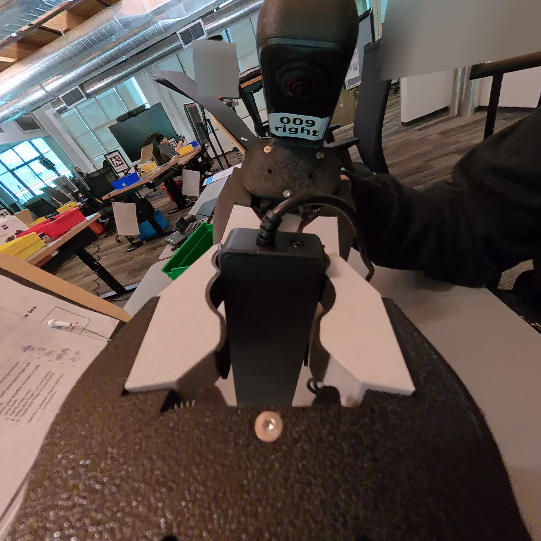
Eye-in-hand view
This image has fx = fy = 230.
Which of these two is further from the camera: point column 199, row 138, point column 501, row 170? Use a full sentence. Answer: Comparing point column 501, row 170 and point column 199, row 138, the more distant object is point column 199, row 138.
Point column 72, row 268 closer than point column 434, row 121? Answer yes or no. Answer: no
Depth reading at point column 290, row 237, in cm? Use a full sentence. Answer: From the viewpoint of this photo, point column 290, row 237 is 10.3 cm away.
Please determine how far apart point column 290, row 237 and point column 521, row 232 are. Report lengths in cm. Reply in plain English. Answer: Straight-line distance, point column 290, row 237 to point column 521, row 232: 34.0 cm.
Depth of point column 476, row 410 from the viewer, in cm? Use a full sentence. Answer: In this image, the depth of point column 476, row 410 is roughly 5.7 cm.
